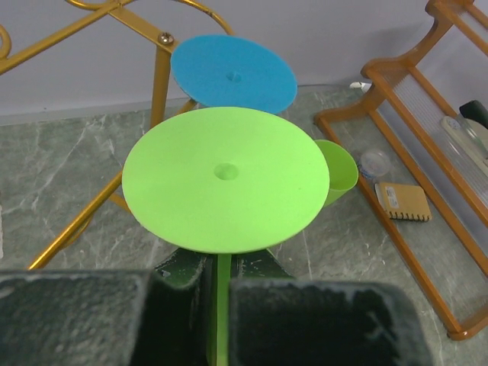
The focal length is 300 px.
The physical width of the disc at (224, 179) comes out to 7 centimeters.
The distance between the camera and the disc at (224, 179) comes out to 10 centimeters.
